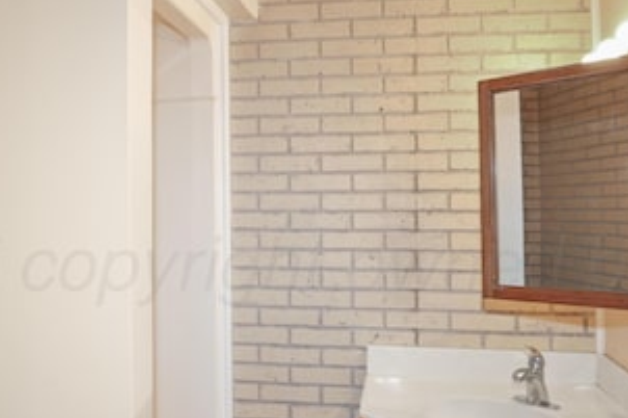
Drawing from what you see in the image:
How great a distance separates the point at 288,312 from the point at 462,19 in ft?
4.43

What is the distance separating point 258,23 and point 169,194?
79 centimetres

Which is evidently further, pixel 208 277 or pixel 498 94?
pixel 208 277

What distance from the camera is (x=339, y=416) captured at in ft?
7.80

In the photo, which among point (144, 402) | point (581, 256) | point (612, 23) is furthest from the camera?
point (612, 23)

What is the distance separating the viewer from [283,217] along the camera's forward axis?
2.47 metres

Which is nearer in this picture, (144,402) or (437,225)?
(144,402)

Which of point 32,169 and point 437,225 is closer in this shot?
point 32,169

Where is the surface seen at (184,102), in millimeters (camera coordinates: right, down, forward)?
(-538, -428, 2525)

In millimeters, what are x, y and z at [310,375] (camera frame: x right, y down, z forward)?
(-13, 690, 2408)

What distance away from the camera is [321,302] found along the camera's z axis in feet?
7.96

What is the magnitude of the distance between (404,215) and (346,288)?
0.38 meters

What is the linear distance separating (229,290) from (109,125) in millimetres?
1191

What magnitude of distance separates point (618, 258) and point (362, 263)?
1.02m

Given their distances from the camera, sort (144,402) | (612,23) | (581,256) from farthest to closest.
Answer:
(612,23), (581,256), (144,402)

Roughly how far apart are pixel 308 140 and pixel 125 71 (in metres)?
1.14

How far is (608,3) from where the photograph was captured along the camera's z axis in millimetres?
2262

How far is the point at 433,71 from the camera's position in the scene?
2428 millimetres

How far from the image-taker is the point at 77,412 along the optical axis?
1.38 meters

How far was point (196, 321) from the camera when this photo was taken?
7.94 ft

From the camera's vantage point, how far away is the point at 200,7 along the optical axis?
7.62ft

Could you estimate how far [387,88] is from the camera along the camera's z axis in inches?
96.4

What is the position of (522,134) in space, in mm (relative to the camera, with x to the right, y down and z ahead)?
(665, -230, 1949)
